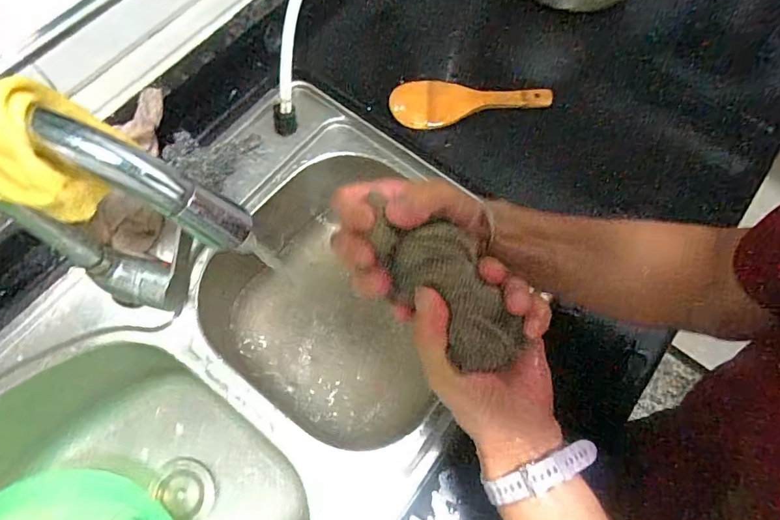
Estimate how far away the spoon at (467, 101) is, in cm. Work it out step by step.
Edge pixels: (388, 105), (551, 105)
Real size across the view ≈ 20.4 cm
Size in the image = 551 − 388 = 163 px
Focal length ≈ 480 px
Depth = focal length × real size ÷ size in the image = 480 × 20.4 ÷ 163 = 60.1 cm
